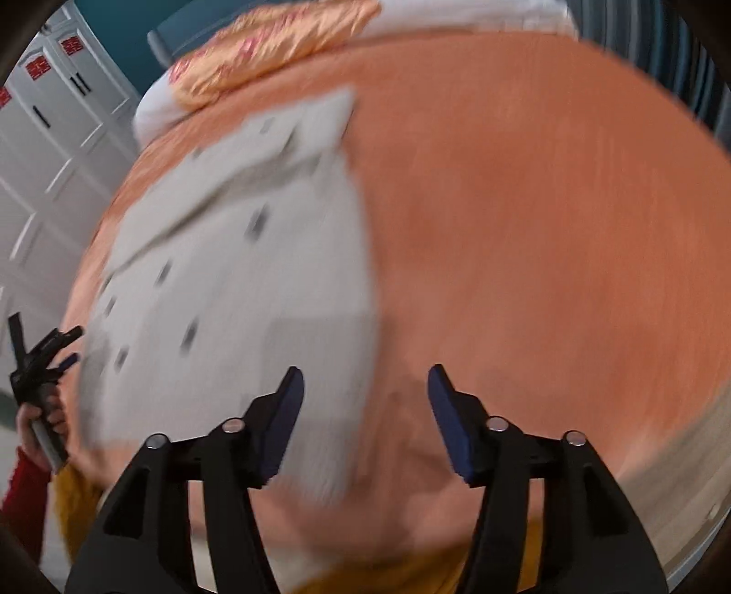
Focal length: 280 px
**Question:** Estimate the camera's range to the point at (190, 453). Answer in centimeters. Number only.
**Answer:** 6.5

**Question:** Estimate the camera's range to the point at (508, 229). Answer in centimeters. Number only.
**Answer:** 19.1

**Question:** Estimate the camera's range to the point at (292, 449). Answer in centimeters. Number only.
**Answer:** 16.0

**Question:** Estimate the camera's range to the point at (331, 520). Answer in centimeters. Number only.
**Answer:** 13.7

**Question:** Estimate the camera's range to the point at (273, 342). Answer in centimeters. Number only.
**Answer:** 19.3

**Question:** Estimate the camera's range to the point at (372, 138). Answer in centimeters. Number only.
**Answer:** 29.0

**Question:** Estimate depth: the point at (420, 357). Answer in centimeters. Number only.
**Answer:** 16.9

